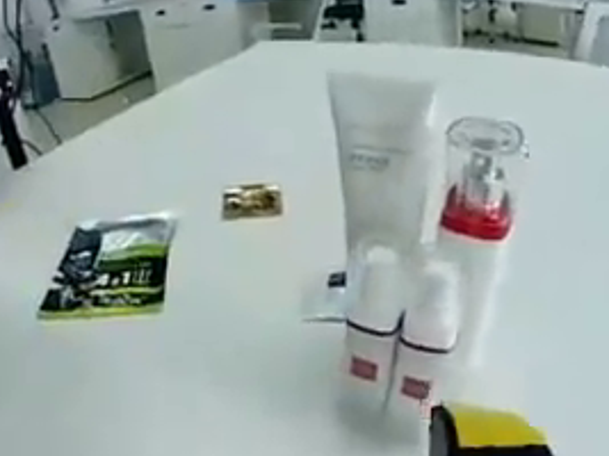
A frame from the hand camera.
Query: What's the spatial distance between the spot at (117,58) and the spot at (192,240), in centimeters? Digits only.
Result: 369.1
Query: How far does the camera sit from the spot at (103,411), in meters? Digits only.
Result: 0.290
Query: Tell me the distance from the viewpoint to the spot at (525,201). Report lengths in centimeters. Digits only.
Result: 48.8
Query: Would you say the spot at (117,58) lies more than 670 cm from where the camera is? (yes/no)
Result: No
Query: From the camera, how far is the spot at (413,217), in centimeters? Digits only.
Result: 26.6
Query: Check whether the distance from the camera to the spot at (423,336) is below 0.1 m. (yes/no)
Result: No
